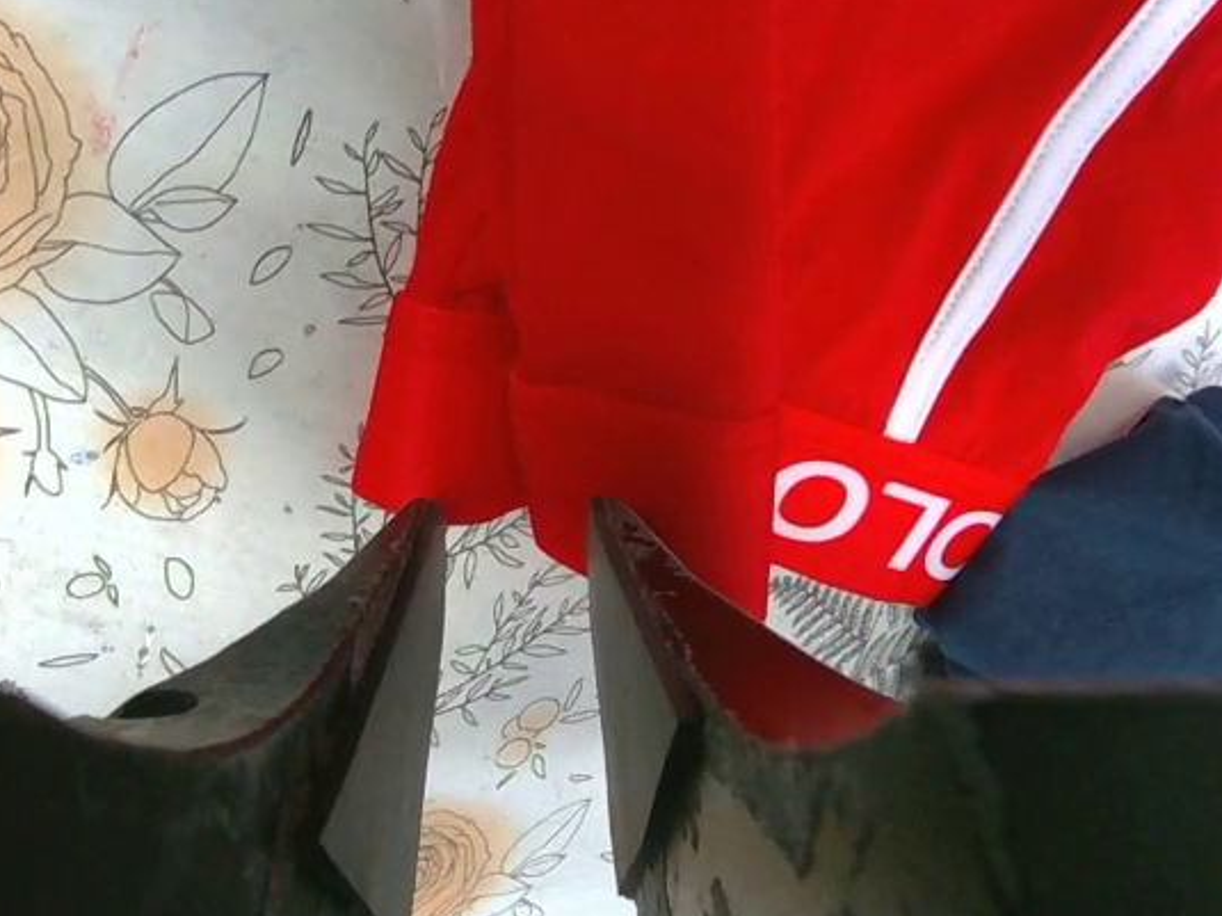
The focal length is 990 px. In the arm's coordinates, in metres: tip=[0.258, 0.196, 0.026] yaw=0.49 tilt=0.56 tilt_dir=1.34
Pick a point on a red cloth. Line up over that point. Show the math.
Red cloth: pixel (720, 295)
Where the gripper would land: (494, 494)
Gap right in the image ≈ 0.027 m
Gap up in the image ≈ 0.036 m
Image right, in the arm's axes = (cos(yaw), sin(yaw)) = (cos(0.49), sin(0.49)) = (0.882, 0.471)
Image up, in the arm's axes = (-sin(yaw), cos(yaw)) = (-0.471, 0.882)
Move = gap right × image right + gap up × image up = 0.027 × (0.882, 0.471) + 0.036 × (-0.471, 0.882) = (0.007, 0.044) m
New position = tip + move = (0.258, 0.196) + (0.007, 0.044) = (0.265, 0.240) m
Distance to move = √(0.007² + 0.044²) = 0.045 m
Lined up to begin with (within 0.02 m)? 0.045 ≥ 0.02, so no
